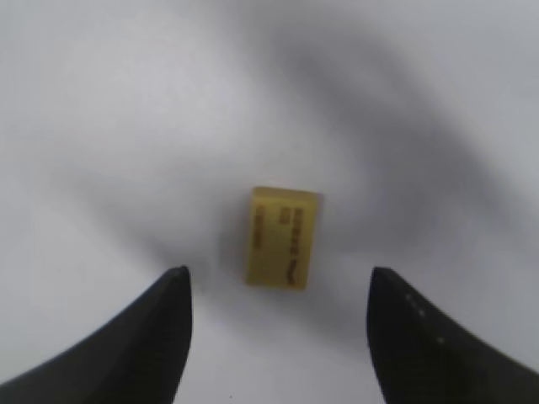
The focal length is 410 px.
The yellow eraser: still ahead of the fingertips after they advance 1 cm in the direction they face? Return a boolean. true
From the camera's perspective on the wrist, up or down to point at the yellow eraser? up
